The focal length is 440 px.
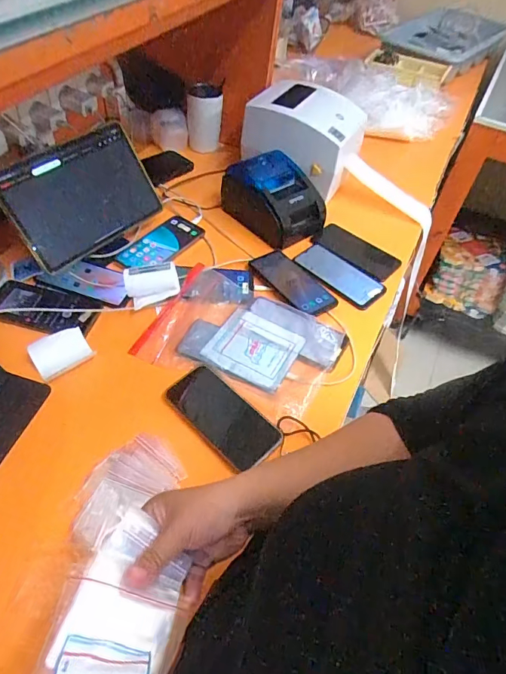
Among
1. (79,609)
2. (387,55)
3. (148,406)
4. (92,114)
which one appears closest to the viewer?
(79,609)

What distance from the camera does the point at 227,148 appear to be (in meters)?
1.102

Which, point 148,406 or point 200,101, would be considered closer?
point 148,406

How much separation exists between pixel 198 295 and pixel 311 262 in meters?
0.222

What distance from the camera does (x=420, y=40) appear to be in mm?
1455

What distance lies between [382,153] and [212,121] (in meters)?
0.493

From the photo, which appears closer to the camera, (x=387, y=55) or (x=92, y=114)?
(x=92, y=114)

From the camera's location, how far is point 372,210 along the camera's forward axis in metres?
0.944

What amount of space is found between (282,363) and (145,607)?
15.20 inches

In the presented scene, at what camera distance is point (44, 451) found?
0.637m

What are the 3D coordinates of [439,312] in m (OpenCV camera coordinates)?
(0.715, -0.094, 1.707)

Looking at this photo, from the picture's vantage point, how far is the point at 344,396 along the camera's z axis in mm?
637

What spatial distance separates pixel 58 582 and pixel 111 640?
0.184 meters

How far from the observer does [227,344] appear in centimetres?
67.4

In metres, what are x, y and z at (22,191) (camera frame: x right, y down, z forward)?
(-0.357, -0.224, 0.668)

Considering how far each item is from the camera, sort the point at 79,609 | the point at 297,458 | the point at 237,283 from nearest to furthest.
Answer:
the point at 79,609
the point at 297,458
the point at 237,283

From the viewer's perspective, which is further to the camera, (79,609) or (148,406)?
(148,406)

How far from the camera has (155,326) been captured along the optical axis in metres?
0.681

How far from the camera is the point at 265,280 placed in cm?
77.0

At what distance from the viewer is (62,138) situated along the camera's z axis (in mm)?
901

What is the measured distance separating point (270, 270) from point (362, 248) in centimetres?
25.2

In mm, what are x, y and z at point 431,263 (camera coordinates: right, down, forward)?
(647, -267, 1611)

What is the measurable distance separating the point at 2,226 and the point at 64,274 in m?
0.135
